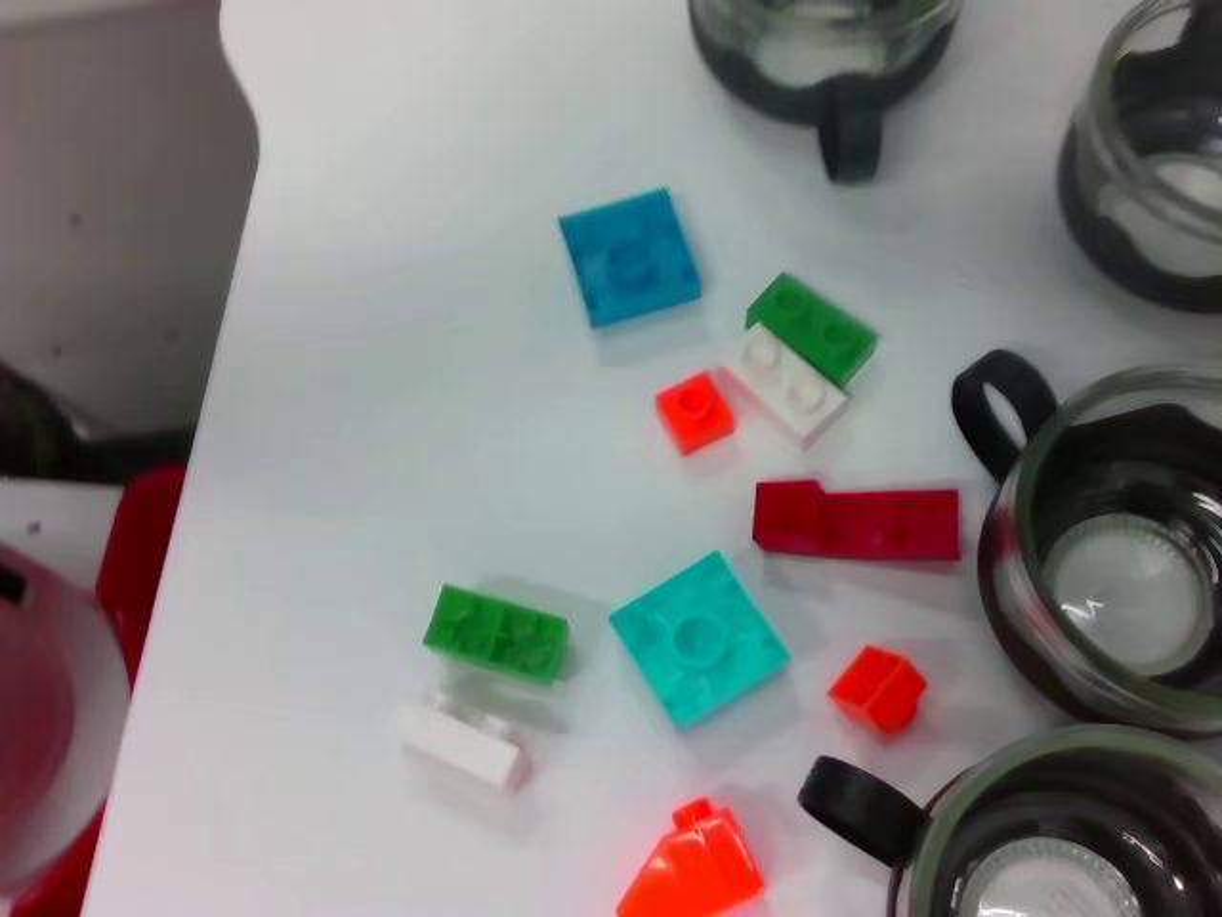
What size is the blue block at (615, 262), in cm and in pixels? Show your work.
Real size ~ 3.1 cm
Edge pixels: (576, 275), (687, 240)
Size in the image = sqrt((687 - 576)**2 + (275 - 240)**2) = 116 px
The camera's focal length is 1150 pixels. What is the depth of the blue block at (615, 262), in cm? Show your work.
Distance = focal length * real size / size in the image = 1150 * 3.1 / 116 = 30.7 cm
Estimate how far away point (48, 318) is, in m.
0.906
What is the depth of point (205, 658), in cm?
28.4
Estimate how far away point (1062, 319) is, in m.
0.303
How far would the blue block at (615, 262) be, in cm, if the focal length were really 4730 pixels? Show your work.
Distance = focal length * real size / size in the image = 4730 * 3.1 / 116 = 126.4 cm
